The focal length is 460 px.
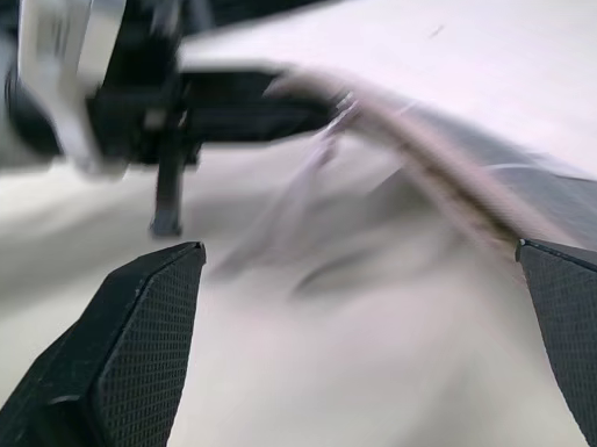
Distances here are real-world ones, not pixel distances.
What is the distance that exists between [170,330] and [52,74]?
12.6 cm

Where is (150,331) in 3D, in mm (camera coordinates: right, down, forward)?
(-23, 17, 72)

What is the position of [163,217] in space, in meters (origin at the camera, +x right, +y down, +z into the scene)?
(-0.059, -0.002, 0.202)

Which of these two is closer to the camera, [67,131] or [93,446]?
[93,446]

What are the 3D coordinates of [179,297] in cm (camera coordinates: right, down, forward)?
(-2.2, 1.4, 8.6)

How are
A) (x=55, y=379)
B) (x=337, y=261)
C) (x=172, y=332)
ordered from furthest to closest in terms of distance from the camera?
(x=337, y=261)
(x=172, y=332)
(x=55, y=379)

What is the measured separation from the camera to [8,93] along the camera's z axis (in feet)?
0.638

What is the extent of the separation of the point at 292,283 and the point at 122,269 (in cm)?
14.8

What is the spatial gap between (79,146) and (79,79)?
0.115 feet

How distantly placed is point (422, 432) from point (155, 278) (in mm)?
121

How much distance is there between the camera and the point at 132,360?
66 mm

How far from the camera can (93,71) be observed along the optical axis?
0.552 feet

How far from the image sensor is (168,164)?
0.687ft

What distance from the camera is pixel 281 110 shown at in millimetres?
213

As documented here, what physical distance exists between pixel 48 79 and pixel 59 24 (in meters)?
0.022

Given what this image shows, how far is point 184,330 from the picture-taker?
8.9 cm

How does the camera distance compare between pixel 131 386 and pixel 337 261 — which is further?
pixel 337 261

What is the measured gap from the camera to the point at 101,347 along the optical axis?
62 millimetres

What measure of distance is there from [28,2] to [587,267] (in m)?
0.168

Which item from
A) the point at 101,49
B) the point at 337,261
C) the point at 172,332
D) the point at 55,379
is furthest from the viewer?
the point at 337,261

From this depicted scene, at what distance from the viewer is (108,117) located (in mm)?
196

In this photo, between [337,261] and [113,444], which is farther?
[337,261]

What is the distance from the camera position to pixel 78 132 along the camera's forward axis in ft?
0.618
